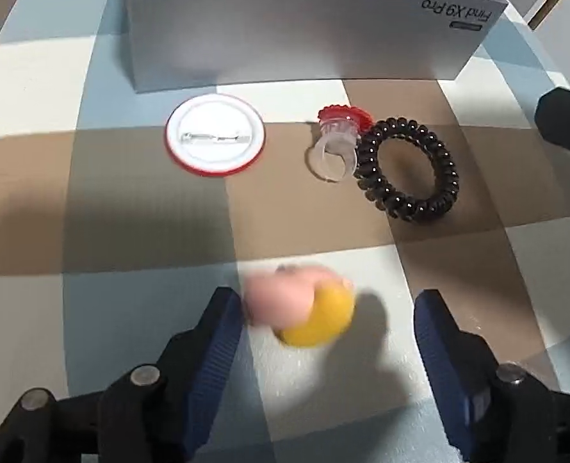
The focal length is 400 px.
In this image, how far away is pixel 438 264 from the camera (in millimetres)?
156

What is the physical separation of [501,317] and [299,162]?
11.2 cm

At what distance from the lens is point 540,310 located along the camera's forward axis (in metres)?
0.16

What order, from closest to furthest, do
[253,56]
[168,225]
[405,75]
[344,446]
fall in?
[344,446]
[168,225]
[253,56]
[405,75]

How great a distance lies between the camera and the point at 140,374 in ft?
0.26

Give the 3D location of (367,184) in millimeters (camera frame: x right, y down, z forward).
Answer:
(35, -20, 162)

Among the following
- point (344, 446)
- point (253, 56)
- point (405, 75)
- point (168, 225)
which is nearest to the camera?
point (344, 446)

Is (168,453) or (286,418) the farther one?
(286,418)

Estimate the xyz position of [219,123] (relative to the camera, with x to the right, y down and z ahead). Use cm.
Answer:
(-2.8, -4.5, 16.1)

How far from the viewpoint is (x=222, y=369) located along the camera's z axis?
0.328 feet

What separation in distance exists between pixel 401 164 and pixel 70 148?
0.479 ft

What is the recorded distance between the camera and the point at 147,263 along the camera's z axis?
0.13m

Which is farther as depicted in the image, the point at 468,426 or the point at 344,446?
the point at 344,446

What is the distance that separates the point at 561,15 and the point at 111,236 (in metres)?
0.56

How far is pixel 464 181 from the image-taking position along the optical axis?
0.588ft

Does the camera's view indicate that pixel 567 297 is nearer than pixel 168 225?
No

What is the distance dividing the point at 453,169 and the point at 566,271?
0.282 feet

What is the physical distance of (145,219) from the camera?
0.457 ft

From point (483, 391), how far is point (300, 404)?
6.8cm

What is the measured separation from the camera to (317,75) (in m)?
0.18

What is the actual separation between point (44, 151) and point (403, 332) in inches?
6.33

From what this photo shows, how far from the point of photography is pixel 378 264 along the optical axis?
151 mm

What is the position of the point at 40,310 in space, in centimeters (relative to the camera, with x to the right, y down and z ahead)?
(-8.5, 2.9, 11.6)
